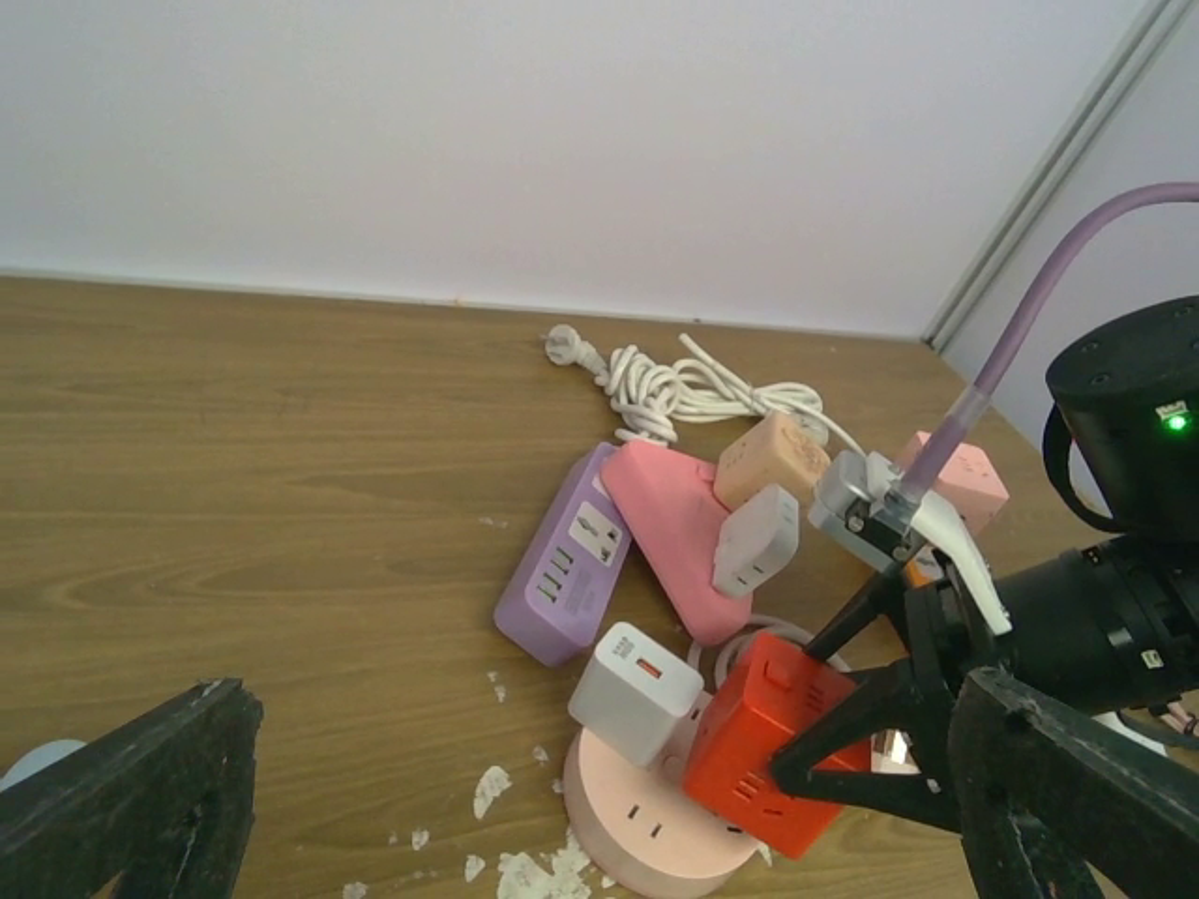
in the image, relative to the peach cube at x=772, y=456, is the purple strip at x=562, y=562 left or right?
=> left
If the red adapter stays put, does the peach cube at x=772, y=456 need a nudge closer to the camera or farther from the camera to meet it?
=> closer
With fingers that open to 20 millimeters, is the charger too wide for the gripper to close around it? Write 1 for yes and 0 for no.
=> 1
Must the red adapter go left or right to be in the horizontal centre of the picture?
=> left
